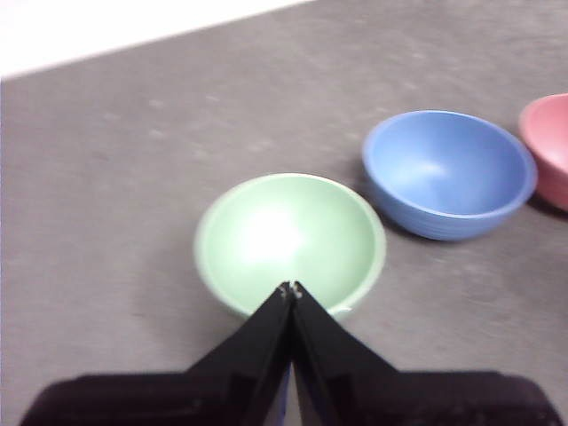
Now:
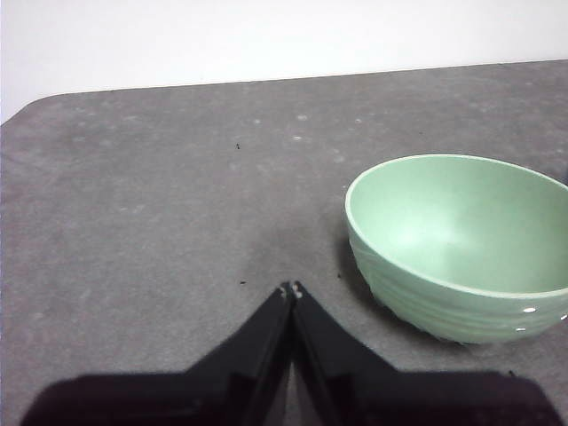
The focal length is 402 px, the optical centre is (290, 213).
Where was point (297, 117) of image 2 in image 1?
[154, 105]
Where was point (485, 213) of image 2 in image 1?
[310, 215]
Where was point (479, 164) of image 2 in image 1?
[299, 180]
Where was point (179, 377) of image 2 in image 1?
on the gripper
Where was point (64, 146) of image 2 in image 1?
out of view
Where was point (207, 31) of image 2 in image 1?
[32, 14]
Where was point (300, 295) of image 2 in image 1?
on the gripper
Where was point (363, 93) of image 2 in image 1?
[216, 60]
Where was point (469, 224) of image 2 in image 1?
[301, 224]
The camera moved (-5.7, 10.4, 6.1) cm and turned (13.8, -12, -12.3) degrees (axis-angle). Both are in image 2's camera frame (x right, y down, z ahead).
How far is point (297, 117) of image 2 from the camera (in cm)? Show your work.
Same point in image 1: (154, 105)
Lens distortion: small
Corrected for the turn = (154, 105) rotated by (-13.8, 12, 12.3) degrees = (260, 191)
Parallax in y = 191 - 117 = 74 px
Pixels from centre = 191 - 213 = -22 px
Depth = (focal length × move down - pixels from centre × move ahead) / parallax = (402 × 10.4 - (-22) × 6.1) / 74 = (4180.8 - (-134.2)) / 74 = 4315 / 74 = 58.3 cm
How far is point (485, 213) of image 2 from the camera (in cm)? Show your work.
Same point in image 1: (310, 215)
Lens distortion: small
Corrected for the turn = (310, 215) rotated by (-13.8, 12, 12.3) degrees = (387, 329)
Parallax in y = 329 - 213 = 116 px
Pixels from centre = 329 - 213 = 116 px
Depth = (focal length × move down - pixels from centre × move ahead) / parallax = (402 × 10.4 - 116 × 6.1) / 116 = (4180.8 - 707.6) / 116 = 3473.2 / 116 = 29.9 cm
